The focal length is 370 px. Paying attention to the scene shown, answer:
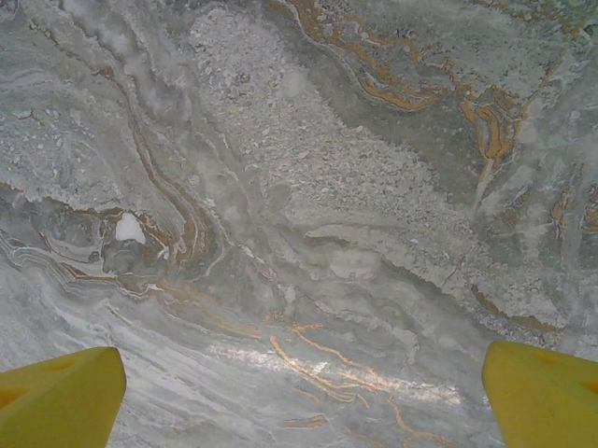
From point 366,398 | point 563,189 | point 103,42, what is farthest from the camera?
point 103,42

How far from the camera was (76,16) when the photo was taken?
209 millimetres

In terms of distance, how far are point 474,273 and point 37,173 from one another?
26.1 centimetres

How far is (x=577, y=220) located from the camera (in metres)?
0.149

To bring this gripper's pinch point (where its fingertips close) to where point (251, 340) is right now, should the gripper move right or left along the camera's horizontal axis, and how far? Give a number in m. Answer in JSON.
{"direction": "left", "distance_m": 0.028}

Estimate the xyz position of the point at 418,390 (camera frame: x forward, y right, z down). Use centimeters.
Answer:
(17.6, 5.7, 8.1)

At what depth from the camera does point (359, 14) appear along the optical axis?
0.542 ft

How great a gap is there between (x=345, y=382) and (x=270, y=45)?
0.174 m

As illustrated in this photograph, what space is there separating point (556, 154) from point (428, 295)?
3.15 inches

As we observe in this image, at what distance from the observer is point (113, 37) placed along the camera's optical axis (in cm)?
20.4

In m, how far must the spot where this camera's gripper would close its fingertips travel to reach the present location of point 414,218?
0.098

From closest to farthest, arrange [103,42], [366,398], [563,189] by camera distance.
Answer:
1. [563,189]
2. [366,398]
3. [103,42]

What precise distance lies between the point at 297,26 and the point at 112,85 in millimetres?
113

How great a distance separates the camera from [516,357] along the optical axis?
0.266ft

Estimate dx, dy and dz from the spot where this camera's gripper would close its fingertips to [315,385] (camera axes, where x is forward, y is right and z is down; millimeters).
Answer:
(99, 7, 49)

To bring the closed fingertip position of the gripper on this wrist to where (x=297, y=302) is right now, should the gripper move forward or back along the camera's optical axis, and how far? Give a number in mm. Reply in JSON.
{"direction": "forward", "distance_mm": 96}

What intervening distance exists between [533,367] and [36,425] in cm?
9.7

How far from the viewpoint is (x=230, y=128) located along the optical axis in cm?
19.0

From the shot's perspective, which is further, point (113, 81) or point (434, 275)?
point (113, 81)

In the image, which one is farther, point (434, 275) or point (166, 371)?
point (166, 371)

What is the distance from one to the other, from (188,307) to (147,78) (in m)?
0.130

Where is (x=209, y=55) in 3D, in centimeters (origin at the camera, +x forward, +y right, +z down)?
(18.8, -4.7, -8.8)

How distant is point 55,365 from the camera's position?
8.2cm

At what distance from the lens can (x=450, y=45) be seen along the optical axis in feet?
0.511

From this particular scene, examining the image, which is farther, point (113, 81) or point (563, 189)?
point (113, 81)

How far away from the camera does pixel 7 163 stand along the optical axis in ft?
0.780

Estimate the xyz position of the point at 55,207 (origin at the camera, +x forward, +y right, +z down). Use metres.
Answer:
(0.230, -0.156, -0.011)
